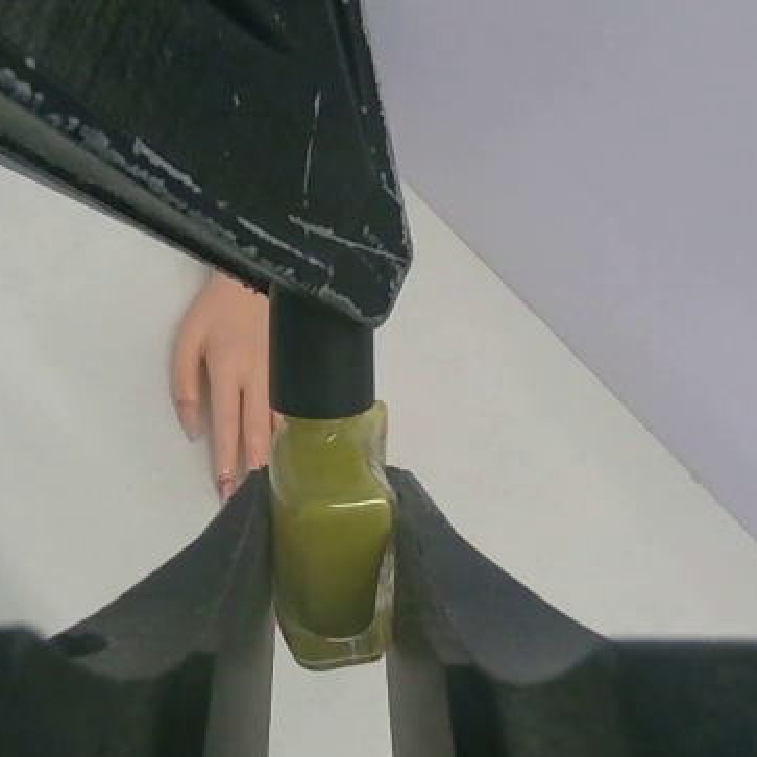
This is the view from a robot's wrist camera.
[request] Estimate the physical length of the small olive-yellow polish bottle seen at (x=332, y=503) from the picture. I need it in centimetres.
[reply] 5.2 cm.
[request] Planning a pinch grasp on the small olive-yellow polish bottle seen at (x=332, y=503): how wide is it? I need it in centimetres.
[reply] 1.6 cm.
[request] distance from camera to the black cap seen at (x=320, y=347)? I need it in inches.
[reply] 4.6 in.
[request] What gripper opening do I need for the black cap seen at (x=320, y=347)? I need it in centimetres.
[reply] 1.5 cm.
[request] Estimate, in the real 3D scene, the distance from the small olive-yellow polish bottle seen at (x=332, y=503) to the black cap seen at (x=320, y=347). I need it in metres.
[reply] 0.022 m.
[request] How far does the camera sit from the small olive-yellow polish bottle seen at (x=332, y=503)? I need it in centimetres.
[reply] 11.2 cm.
